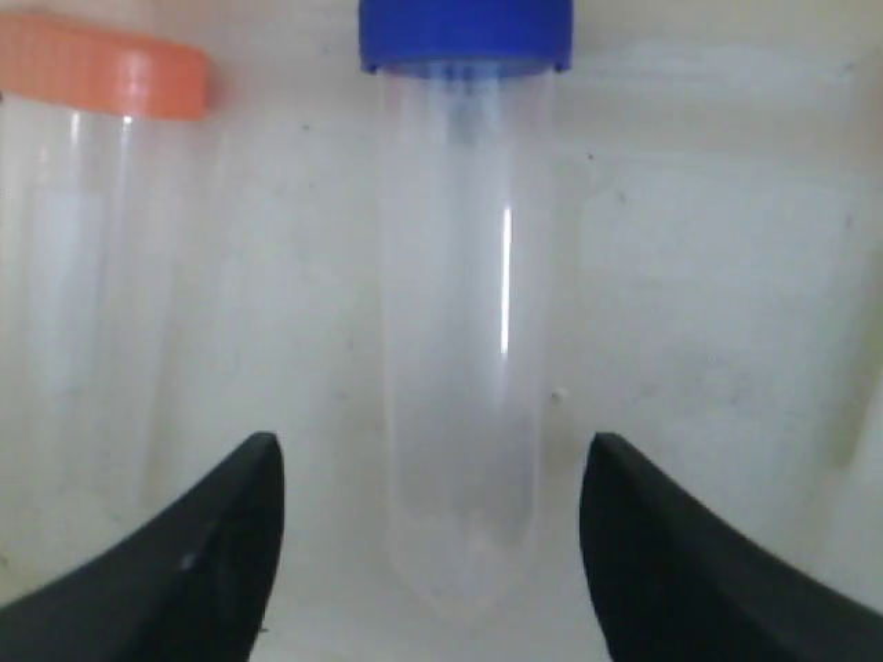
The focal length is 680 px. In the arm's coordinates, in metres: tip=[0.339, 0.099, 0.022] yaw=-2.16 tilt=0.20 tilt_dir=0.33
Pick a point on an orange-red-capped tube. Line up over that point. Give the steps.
Orange-red-capped tube: at (133, 75)
Going straight down, the gripper lands at: (449, 440)
Gap right in the image: about -0.056 m
Gap up in the image: about 0.068 m
Image right, in the arm's axes = (cos(yaw), sin(yaw)) = (cos(-2.16), sin(-2.16)) = (-0.556, -0.831)
Image up, in the arm's axes = (-sin(yaw), cos(yaw)) = (0.831, -0.556)
Move = gap right * image right + gap up * image up = -0.056 * (-0.556, -0.831) + 0.068 * (0.831, -0.556) = (0.088, 0.009) m
Goal = tip + move = (0.339, 0.099) + (0.088, 0.009) = (0.427, 0.108) m
Distance to move = sqrt(0.088^2 + 0.009^2) = 0.088 m
Lined up already (within 0.02 m)? 0.088 >= 0.02, so no
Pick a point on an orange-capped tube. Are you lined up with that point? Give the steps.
Orange-capped tube: at (87, 352)
Going straight down, the gripper lands at: (449, 440)
Gap right in the image: about -0.078 m
Gap up in the image: about 0.013 m
Image right, in the arm's axes = (cos(yaw), sin(yaw)) = (cos(-2.16), sin(-2.16)) = (-0.556, -0.831)
Image up, in the arm's axes = (-sin(yaw), cos(yaw)) = (0.831, -0.556)
Move = gap right * image right + gap up * image up = -0.078 * (-0.556, -0.831) + 0.013 * (0.831, -0.556) = (0.054, 0.058) m
Goal = tip + move = (0.339, 0.099) + (0.054, 0.058) = (0.393, 0.157) m
Distance to move = sqrt(0.054^2 + 0.058^2) = 0.079 m
Lined up (within 0.02 m)? 0.079 >= 0.02, so no
